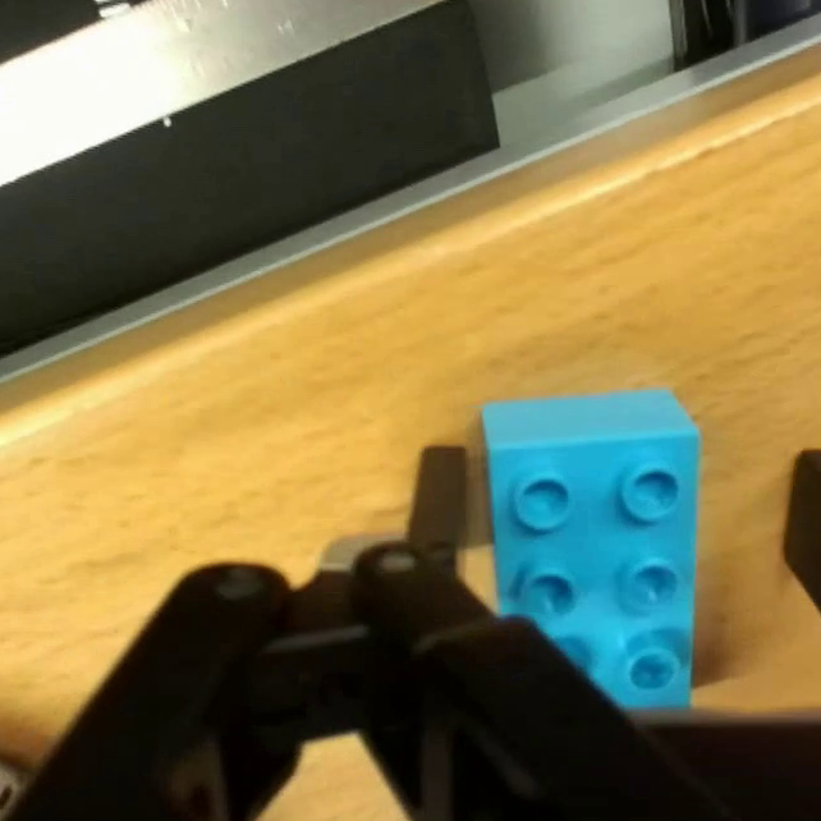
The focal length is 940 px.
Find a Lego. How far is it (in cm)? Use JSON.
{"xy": [594, 454], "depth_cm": 14.8}
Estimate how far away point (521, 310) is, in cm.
16.3
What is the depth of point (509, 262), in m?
0.159
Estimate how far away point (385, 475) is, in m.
0.175
